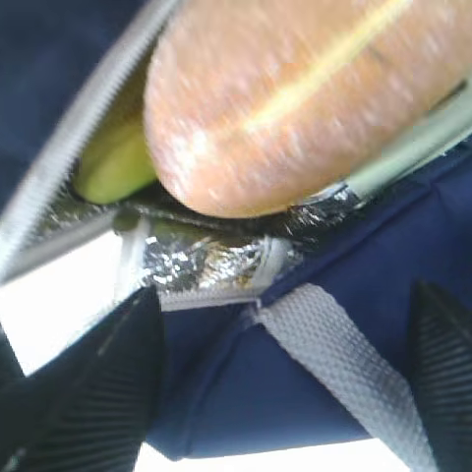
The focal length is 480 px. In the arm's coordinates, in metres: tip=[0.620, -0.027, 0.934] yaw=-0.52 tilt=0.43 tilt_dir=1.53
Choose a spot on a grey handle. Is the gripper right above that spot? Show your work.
Grey handle: pixel (335, 365)
Where the gripper would land: (284, 319)
Gap right in the picture ≈ 0.013 m
Gap up in the picture ≈ -0.007 m
Picture right, in the arm's axes = (cos(yaw), sin(yaw)) = (cos(-0.52), sin(-0.52)) = (0.868, -0.497)
Picture up, in the arm's axes = (-sin(yaw), cos(yaw)) = (0.497, 0.868)
Move = gap right × picture right + gap up × picture up = 0.013 × (0.868, -0.497) + (-0.007) × (0.497, 0.868) = (0.008, -0.013) m
New position = tip + move = (0.620, -0.027) + (0.008, -0.013) = (0.628, -0.040) m
Distance to move = √(0.008² + (-0.013)²) = 0.015 m
Lined up (within 0.02 m)? 0.015 < 0.02, so yes
